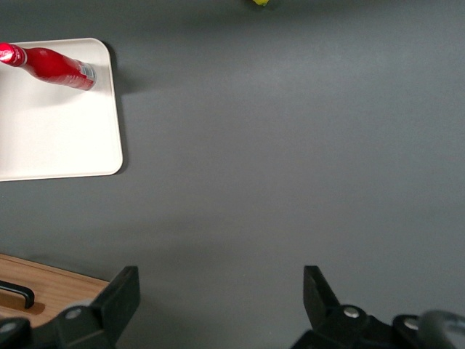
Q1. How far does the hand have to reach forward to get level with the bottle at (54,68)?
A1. 0.301 m

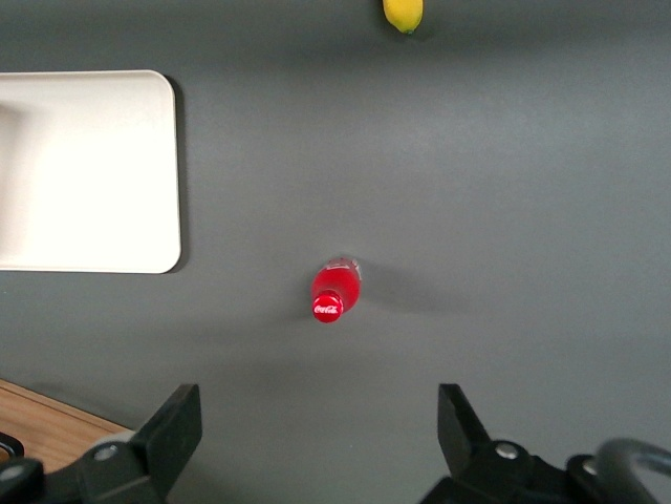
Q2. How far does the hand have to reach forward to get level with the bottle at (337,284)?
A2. 0.259 m

